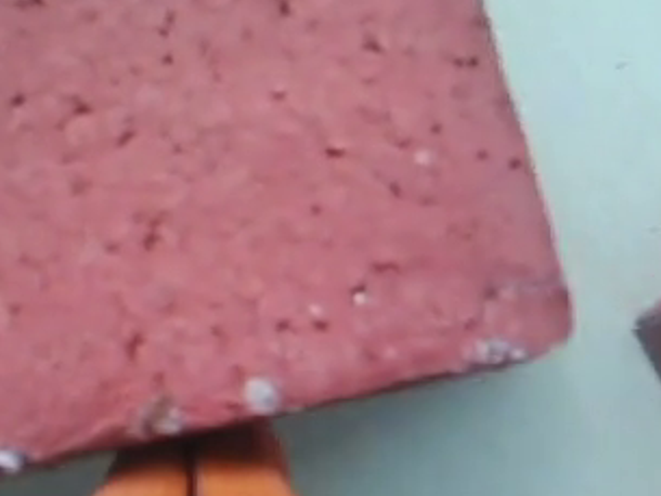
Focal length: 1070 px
Judging by eye, the point at <605, 22> is 28cm from the camera.
Of the point at <109, 193> and the point at <445, 473>, the one with the larger depth is the point at <445, 473>.
The camera sees the point at <523, 57> at a depth of 27cm.
Depth comparison of the point at <100, 271> and the point at <659, 362>: the farther is the point at <659, 362>.
From the viewpoint of this photo, the point at <146, 152> is 10cm away.
The segment joining the point at <100, 271> and the point at <445, 473> has a length of 17cm.
